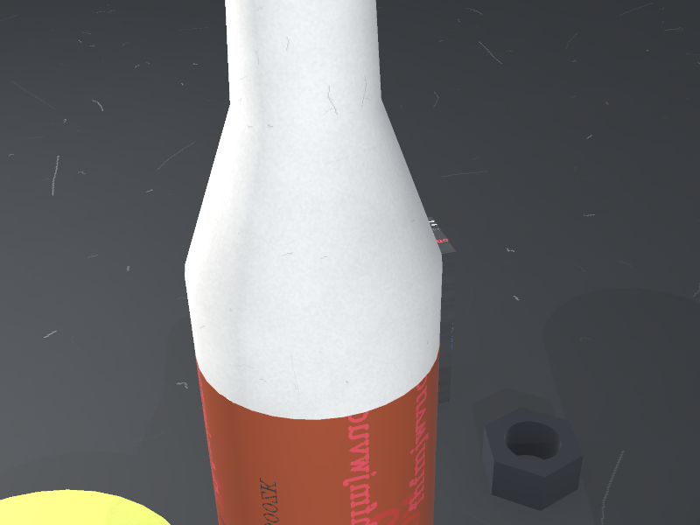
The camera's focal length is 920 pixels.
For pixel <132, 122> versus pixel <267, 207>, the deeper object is pixel <132, 122>.
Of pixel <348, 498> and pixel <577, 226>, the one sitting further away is pixel <577, 226>.
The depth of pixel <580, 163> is 22.3 inches.
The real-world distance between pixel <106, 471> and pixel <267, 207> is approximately 8.0 inches.
